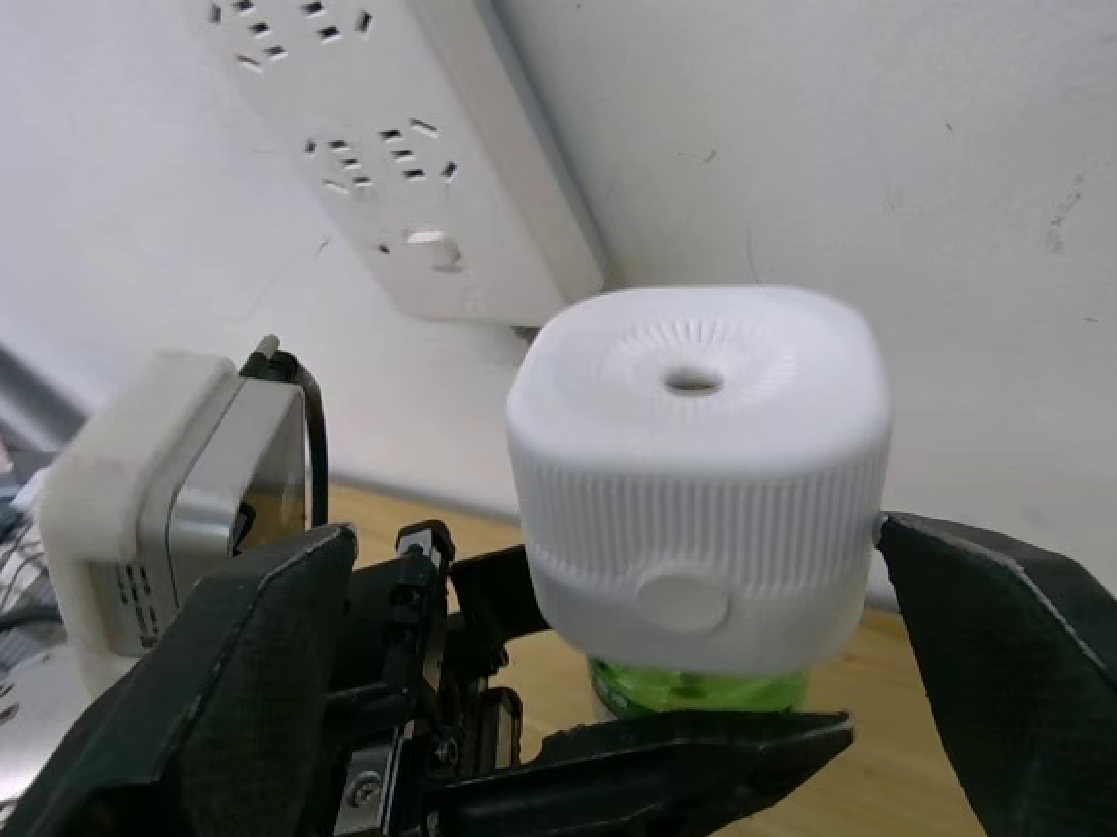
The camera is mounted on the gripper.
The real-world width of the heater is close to 1.8in.
